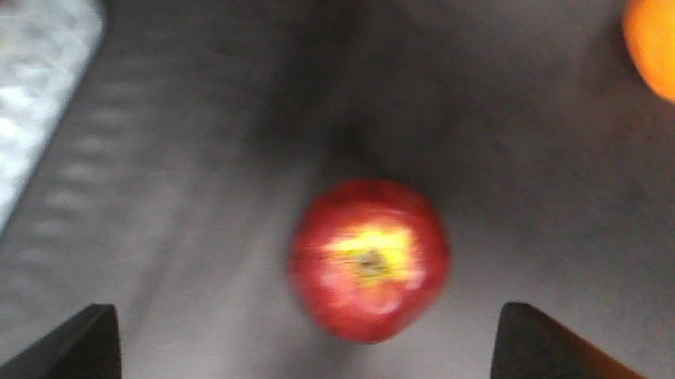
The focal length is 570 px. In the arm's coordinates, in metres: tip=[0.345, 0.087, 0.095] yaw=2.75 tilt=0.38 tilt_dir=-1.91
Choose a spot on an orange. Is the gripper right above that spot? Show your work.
Orange: pixel (650, 7)
Spot straight below the gripper: (312, 274)
Error right in the image ≈ 0.169 m
Error up in the image ≈ 0.136 m
Image right, in the arm's axes = (cos(yaw), sin(yaw)) = (cos(2.75), sin(2.75)) = (-0.924, 0.382)
Image up, in the arm's axes = (-sin(yaw), cos(yaw)) = (-0.382, -0.924)
Move = error right × image right + error up × image up = 0.169 × (-0.924, 0.382) + 0.136 × (-0.382, -0.924) = (-0.208, -0.061) m
Goal = tip + move = (0.345, 0.087) + (-0.208, -0.061) = (0.137, 0.026) m
Length of the move = √((-0.208)² + (-0.061)²) = 0.217 m
Lined up (within 0.02 m)? 0.217 ≥ 0.02, so no
